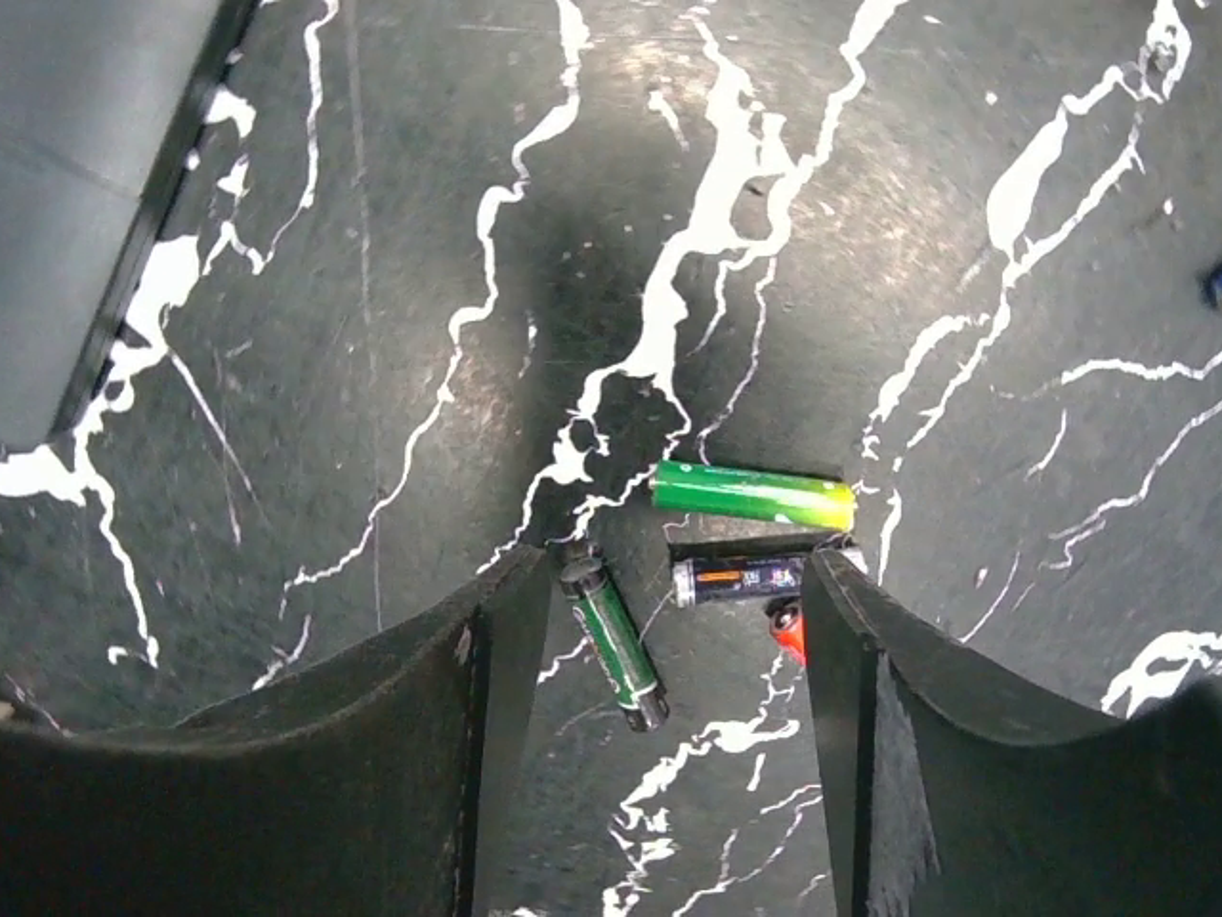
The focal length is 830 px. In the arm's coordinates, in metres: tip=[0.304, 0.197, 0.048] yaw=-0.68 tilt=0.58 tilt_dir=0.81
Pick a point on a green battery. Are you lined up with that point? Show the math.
Green battery: pixel (692, 488)
Going straight down, the gripper lands at: (667, 514)
Error right in the picture ≈ 0.006 m
Error up in the picture ≈ 0.006 m
Picture right, in the arm's axes = (cos(yaw), sin(yaw)) = (cos(-0.68), sin(-0.68)) = (0.778, -0.629)
Picture up, in the arm's axes = (-sin(yaw), cos(yaw)) = (0.629, 0.778)
Move = error right · picture right + error up · picture up = 0.006 · (0.778, -0.629) + 0.006 · (0.629, 0.778) = (0.008, 0.001) m
Target = tip + move = (0.304, 0.197) + (0.008, 0.001) = (0.312, 0.198) m
Length of the move = √(0.008² + 0.001²) = 0.008 m
Lined up (within 0.02 m)? 0.008 < 0.02, so yes
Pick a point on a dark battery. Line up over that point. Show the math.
Dark battery: pixel (709, 577)
Going straight down, the gripper lands at: (667, 514)
Error right in the picture ≈ 0.009 m
Error up in the picture ≈ -0.016 m
Picture right, in the arm's axes = (cos(yaw), sin(yaw)) = (cos(-0.68), sin(-0.68)) = (0.778, -0.629)
Picture up, in the arm's axes = (-sin(yaw), cos(yaw)) = (0.629, 0.778)
Move = error right · picture right + error up · picture up = 0.009 · (0.778, -0.629) + (-0.016) · (0.629, 0.778) = (-0.003, -0.018) m
Target = tip + move = (0.304, 0.197) + (-0.003, -0.018) = (0.301, 0.179) m
Length of the move = √((-0.003)² + (-0.018)²) = 0.018 m
Lined up already (within 0.02 m)? 0.018 < 0.02, so yes
